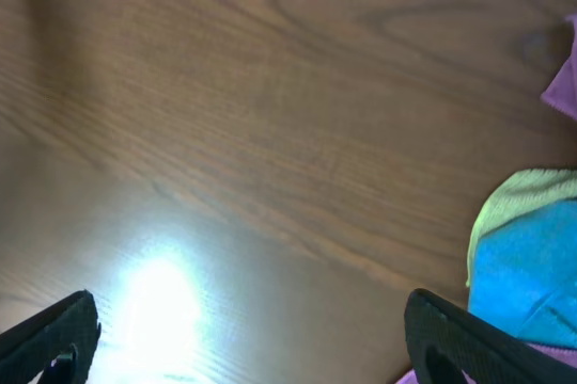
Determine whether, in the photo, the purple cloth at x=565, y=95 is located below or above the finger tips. The purple cloth at x=565, y=95 appears above the finger tips in the photo.
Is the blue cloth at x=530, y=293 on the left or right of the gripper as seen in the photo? My answer: right.
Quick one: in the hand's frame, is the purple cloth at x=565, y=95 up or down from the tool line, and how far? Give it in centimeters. Move the gripper 2.2 cm up.
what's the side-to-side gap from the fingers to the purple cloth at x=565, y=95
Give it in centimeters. Estimate: 27.8 cm to the right.
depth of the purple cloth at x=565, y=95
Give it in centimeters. About 30.0 cm.
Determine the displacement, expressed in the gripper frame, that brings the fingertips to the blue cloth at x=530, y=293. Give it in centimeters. Move 22.6 cm to the right, 11.7 cm down and 14.4 cm forward.
